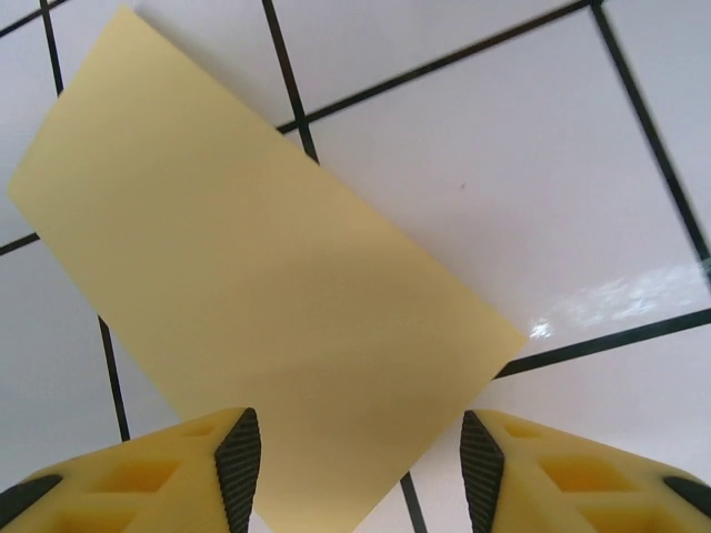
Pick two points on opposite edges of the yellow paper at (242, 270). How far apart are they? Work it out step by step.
Actual size: about 9.9 cm
Endpoints: (151, 378), (326, 172)
Size in pixels = sqrt((326 - 151)^2 + (378 - 172)^2) = 270 px
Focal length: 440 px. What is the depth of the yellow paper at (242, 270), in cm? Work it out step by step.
Distance from the camera = focal length * actual size / size in pixels = 440 * 9.9 / 270 = 16.1 cm
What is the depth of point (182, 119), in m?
0.17
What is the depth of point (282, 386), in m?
0.15
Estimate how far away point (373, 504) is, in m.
0.14
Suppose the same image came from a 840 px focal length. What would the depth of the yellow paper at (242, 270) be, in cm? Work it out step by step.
Distance from the camera = focal length * actual size / size in pixels = 840 * 9.9 / 270 = 30.8 cm
